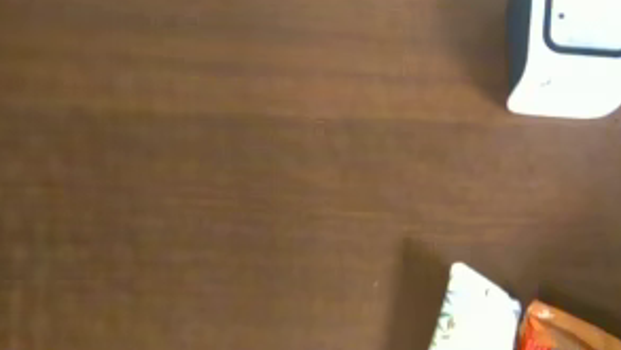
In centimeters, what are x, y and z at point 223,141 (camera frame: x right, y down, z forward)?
(-7.5, -2.8, 57.6)

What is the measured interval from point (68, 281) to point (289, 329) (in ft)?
0.578

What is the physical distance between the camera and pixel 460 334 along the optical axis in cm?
51.2

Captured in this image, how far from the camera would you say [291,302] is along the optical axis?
539 millimetres

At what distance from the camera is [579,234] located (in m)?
0.593

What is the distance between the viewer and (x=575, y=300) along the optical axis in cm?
57.3

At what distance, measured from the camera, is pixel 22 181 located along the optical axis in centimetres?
53.9

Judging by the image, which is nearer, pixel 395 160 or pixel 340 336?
pixel 340 336

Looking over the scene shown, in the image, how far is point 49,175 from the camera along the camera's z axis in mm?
544

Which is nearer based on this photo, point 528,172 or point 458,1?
point 528,172

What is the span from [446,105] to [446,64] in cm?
3.9

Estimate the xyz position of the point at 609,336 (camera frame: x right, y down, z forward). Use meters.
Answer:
(0.214, 0.118, 0.536)

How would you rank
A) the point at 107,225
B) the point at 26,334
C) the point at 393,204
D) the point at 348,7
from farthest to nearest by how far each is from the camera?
the point at 348,7 > the point at 393,204 > the point at 107,225 > the point at 26,334

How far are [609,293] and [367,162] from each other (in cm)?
21.4

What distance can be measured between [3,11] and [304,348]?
39.4 centimetres

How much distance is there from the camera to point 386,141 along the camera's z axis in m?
0.597

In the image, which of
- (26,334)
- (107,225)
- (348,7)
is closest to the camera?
(26,334)

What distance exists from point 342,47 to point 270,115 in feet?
0.304

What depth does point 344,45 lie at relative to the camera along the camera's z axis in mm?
623

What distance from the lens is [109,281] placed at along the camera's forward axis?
52.3cm

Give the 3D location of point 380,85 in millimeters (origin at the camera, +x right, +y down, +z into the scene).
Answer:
(57, -77, 615)

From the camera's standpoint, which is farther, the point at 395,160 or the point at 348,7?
the point at 348,7

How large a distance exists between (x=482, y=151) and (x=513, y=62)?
0.078 m
